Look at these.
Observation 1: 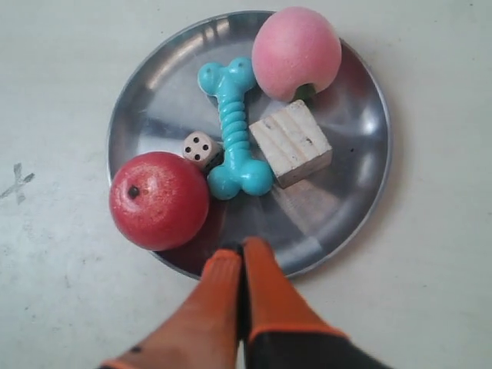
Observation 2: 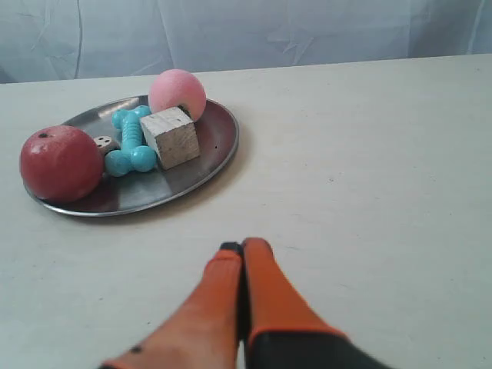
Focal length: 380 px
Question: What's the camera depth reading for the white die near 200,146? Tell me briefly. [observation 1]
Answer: The camera is 13.0 inches from the white die near 200,146.

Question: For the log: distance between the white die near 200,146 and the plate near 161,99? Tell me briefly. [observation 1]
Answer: My estimate is 3.5 inches.

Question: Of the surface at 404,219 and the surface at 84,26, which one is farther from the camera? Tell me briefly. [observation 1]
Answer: The surface at 84,26 is further away.

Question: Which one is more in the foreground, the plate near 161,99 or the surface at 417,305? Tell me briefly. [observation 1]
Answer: The surface at 417,305, by the look of it.

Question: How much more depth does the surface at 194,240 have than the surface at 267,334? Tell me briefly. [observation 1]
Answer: Roughly 10.7 inches.

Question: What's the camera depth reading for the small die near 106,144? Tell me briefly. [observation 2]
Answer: Estimated at 17.6 inches.

